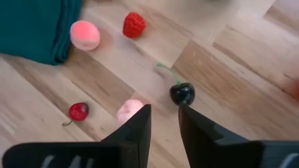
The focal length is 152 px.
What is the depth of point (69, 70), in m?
0.201
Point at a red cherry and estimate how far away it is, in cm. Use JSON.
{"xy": [78, 111], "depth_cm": 18.1}
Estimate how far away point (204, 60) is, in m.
0.159
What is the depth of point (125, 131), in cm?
6.6
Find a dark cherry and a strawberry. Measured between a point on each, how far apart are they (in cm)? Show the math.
Dark cherry: pixel (182, 93), depth ≈ 15.0 cm
Strawberry: pixel (134, 24), depth ≈ 15.5 cm
Offset across the image ≈ 8.6 cm
Depth offset = 15.5 − 15.0 = 0.5 cm
Straight-line distance = √(offset across the image² + depth offset²) = √(8.6² + 0.5²) = 8.6 cm
